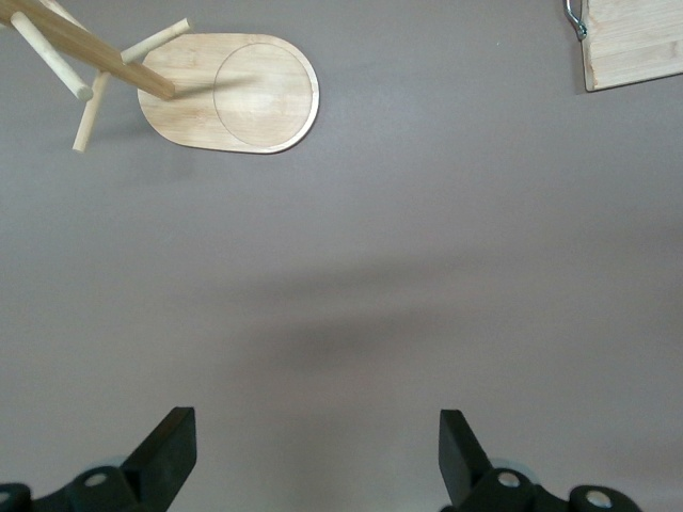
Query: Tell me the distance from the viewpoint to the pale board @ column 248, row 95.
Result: 49.7 cm
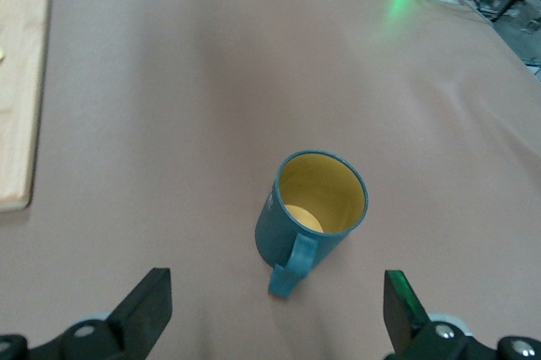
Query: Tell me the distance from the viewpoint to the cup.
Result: 37.0 cm
